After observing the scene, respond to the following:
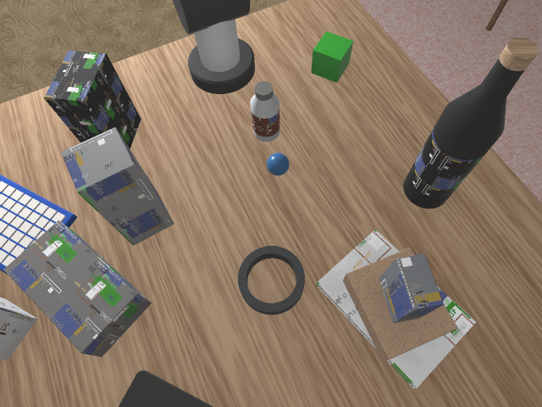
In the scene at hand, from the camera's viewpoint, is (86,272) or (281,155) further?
(281,155)

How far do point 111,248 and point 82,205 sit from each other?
0.336ft

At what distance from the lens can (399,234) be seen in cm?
62.2

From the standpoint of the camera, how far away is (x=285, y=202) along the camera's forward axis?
655 millimetres

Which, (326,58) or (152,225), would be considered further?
(326,58)

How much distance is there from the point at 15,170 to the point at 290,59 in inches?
22.55

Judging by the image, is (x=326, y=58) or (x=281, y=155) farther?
(x=326, y=58)

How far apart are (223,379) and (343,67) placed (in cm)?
60.2

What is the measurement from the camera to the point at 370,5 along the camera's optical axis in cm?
204.1

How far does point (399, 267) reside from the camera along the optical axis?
1.482ft

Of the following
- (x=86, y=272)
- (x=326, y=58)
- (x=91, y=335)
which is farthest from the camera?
(x=326, y=58)

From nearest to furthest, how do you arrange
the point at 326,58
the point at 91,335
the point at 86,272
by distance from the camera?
the point at 91,335
the point at 86,272
the point at 326,58

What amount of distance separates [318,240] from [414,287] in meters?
0.206

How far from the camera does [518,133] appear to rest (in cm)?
164.9

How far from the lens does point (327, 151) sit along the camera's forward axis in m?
0.698

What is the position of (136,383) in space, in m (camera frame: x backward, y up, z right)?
(-0.531, -0.250, -0.186)

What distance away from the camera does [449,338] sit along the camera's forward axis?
536 mm

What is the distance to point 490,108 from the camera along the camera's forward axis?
0.443 metres

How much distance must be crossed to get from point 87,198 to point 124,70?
1.418 feet

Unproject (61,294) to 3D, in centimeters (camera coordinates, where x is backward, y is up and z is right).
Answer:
(-53.4, -12.7, -29.3)

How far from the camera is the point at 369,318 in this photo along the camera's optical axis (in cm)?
51.4

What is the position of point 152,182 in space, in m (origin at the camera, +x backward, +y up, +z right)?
(-0.682, 0.037, -0.211)

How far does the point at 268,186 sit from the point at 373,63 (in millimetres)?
359
